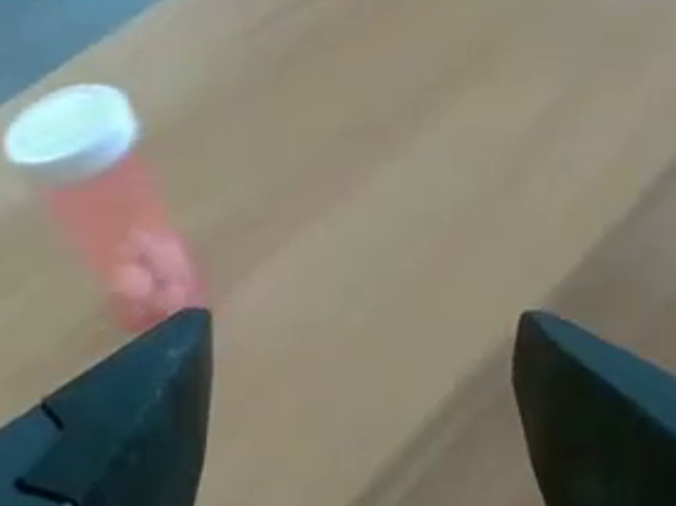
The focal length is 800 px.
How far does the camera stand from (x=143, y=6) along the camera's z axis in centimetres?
208.8

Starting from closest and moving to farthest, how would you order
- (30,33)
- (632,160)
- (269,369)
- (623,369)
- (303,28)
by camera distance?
(623,369), (269,369), (632,160), (303,28), (30,33)

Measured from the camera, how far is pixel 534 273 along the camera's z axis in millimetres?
199

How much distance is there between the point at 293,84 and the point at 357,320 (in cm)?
10.0

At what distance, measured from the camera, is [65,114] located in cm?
17.2

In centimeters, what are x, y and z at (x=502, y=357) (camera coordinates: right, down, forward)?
(3.8, 2.4, 18.9)

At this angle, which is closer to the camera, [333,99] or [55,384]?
[55,384]

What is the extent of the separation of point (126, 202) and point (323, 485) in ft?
0.249

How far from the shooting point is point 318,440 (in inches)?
7.06

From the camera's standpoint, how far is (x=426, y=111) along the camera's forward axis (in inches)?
9.63

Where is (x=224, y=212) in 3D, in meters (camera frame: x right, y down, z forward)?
(-0.033, -0.012, 0.231)

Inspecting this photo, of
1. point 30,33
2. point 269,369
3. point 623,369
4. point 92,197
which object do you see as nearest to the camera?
point 623,369

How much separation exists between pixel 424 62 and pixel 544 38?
39 millimetres

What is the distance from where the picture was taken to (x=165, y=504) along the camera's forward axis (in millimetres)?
84

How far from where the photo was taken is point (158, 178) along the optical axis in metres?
0.245

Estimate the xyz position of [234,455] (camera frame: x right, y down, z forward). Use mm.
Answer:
(-24, 45, 180)

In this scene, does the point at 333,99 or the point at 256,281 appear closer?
the point at 256,281

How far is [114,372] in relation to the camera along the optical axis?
0.085 meters

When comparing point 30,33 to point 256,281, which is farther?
point 30,33

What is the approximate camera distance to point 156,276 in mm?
199

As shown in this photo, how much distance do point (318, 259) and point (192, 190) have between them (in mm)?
51

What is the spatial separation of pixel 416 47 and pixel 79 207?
13.8cm

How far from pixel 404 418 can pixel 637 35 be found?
0.149 meters
